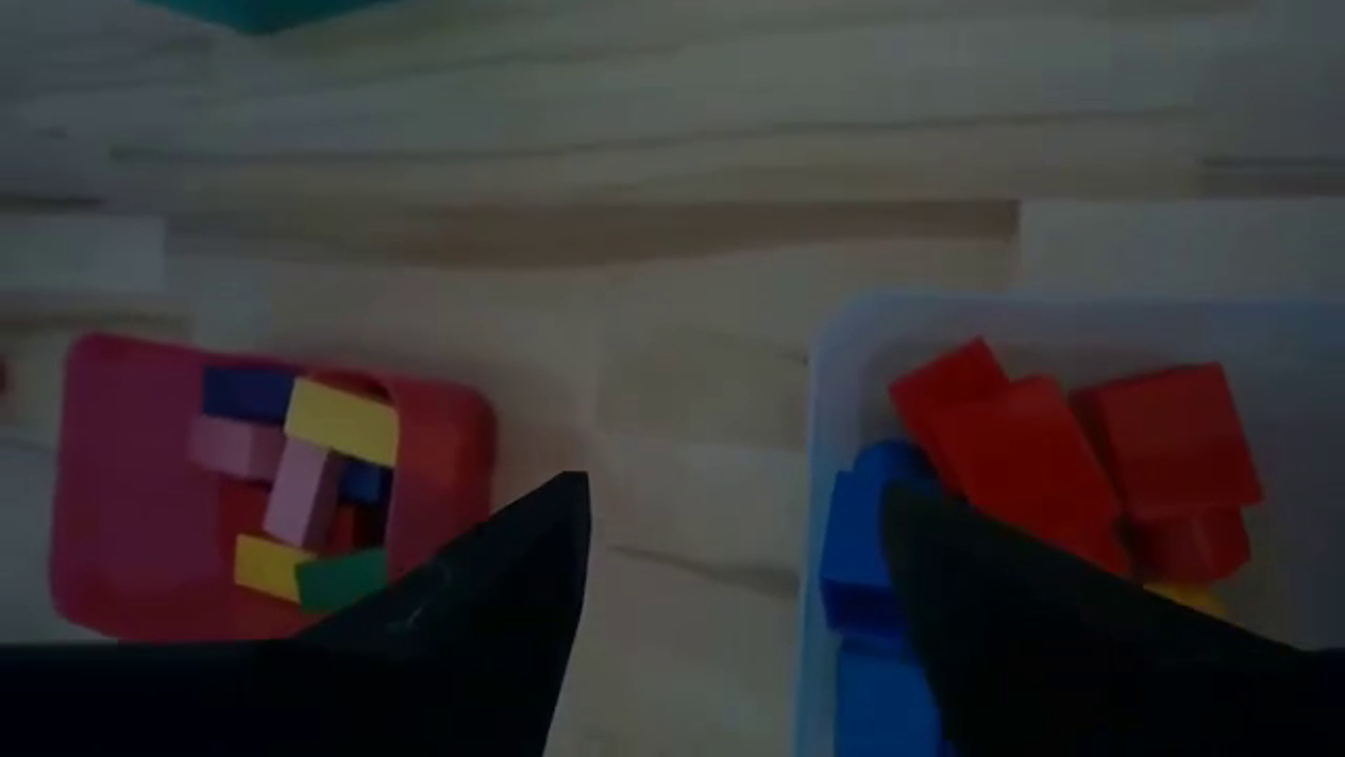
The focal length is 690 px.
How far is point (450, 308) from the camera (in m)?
0.31
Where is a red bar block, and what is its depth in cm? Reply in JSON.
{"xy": [1192, 549], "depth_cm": 18.1}
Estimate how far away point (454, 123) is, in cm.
30.5
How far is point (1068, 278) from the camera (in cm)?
22.2
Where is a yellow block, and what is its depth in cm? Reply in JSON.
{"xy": [343, 421], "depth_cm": 27.3}
